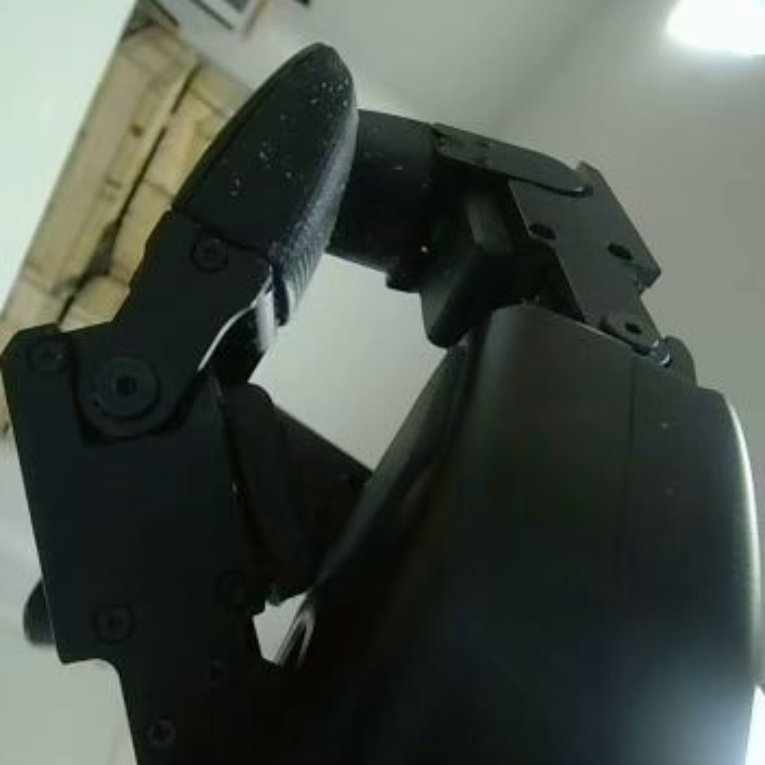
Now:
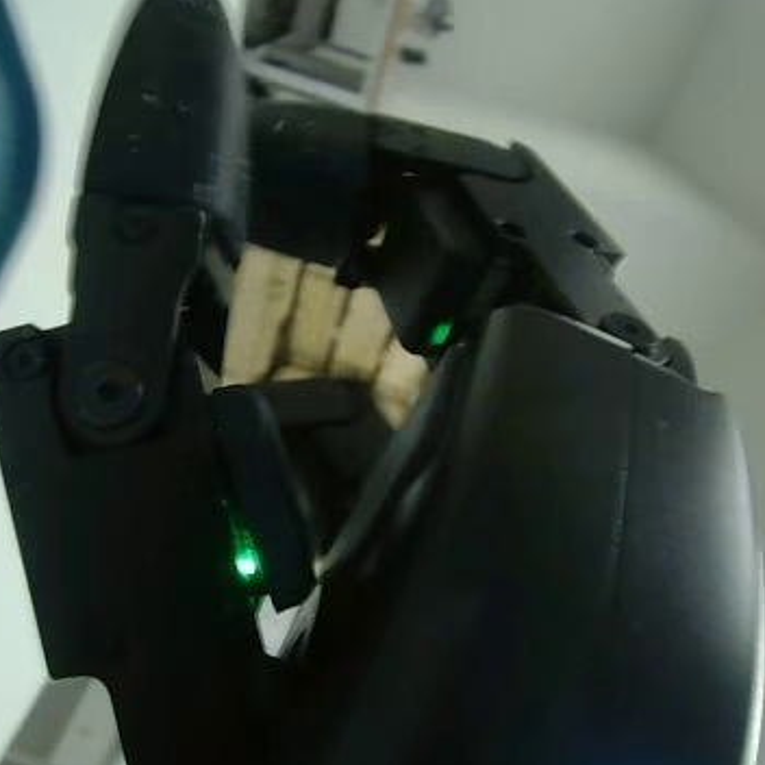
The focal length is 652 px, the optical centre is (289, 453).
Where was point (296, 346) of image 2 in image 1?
[116, 256]
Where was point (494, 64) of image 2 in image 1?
[373, 32]
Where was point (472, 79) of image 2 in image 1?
[350, 39]
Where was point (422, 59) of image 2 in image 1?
out of view
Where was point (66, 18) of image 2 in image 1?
out of view
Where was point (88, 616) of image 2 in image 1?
on the gripper
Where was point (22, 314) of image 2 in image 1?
out of view
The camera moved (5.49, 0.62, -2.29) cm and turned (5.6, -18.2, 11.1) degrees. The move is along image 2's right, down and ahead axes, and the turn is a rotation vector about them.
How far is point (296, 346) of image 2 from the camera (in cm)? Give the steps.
Same point in image 1: (116, 256)
Lens distortion: small
Without the rotation = (116, 256) rotated by (-5.6, 18.2, -11.1) degrees = (301, 345)
Shift in x = 301 - 296 = 5 px, too small to triangulate
Estimated depth: about 374.0 cm
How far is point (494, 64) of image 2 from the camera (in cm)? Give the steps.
Same point in image 1: (373, 32)
Lens distortion: small
Without the rotation = (373, 32) rotated by (-5.6, 18.2, -11.1) degrees = (505, 62)
Shift in x = 505 - 494 = 11 px
Pixels from centre = 505 - 289 = 216 px
Depth = (focal length * move right - pixels from centre * move ahead) / shift = (652 * 5.49 - 216 * (-2.29)) / 11 = (3579.48 - (-494.64)) / 11 = 4074.12 / 11 = 370.4 cm
